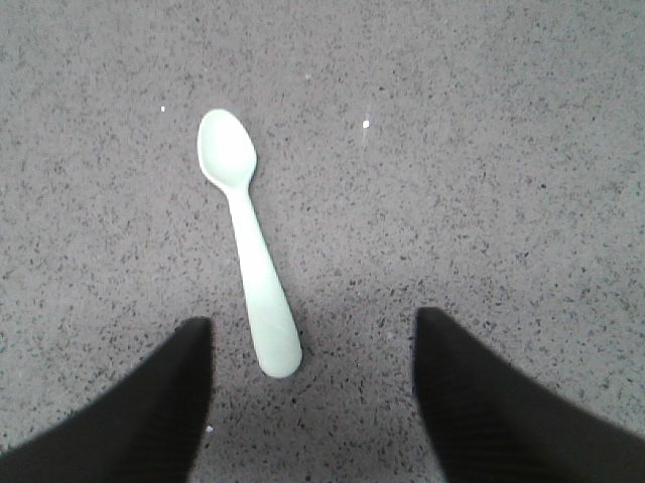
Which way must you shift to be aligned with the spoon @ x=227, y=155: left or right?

left

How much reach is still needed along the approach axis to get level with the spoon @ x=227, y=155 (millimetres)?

190 millimetres

